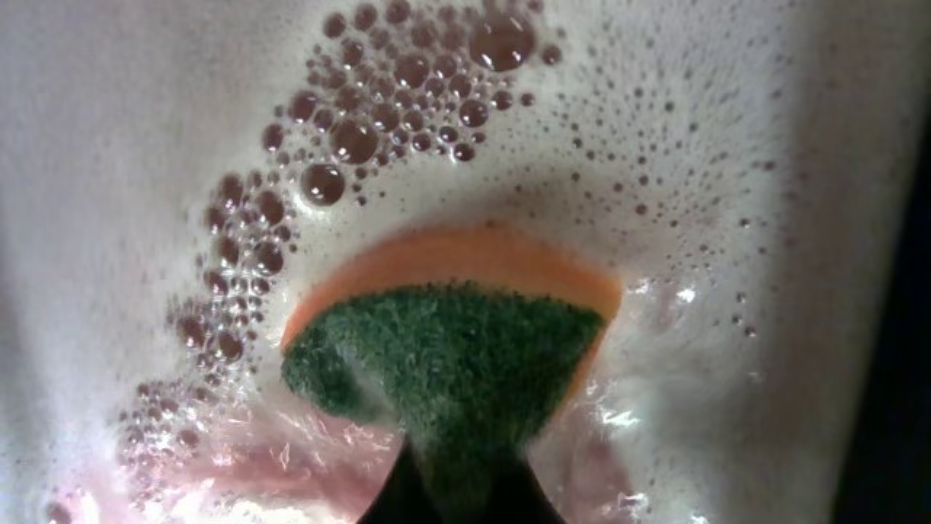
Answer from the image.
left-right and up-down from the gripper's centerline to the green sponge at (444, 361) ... Left 0.3 cm / up 2.1 cm
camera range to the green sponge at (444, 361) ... 8.1 cm
